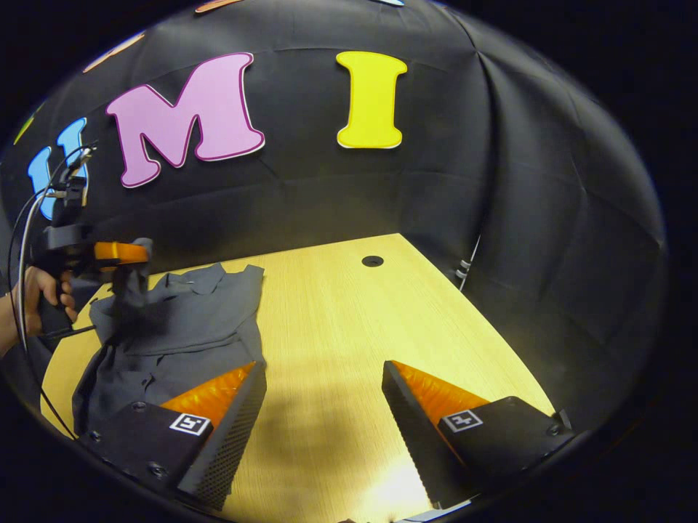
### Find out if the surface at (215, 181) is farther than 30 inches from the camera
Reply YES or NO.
NO

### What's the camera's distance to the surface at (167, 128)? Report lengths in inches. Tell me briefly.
Depth: 11.6 inches.

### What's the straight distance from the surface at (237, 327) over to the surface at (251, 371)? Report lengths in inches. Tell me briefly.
Straight line: 11.7 inches.

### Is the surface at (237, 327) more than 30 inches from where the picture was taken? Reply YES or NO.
NO

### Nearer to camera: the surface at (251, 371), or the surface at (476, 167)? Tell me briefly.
It looks like the surface at (251, 371) is nearer.

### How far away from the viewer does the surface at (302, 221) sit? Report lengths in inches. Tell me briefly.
Its depth is about 23.2 inches.

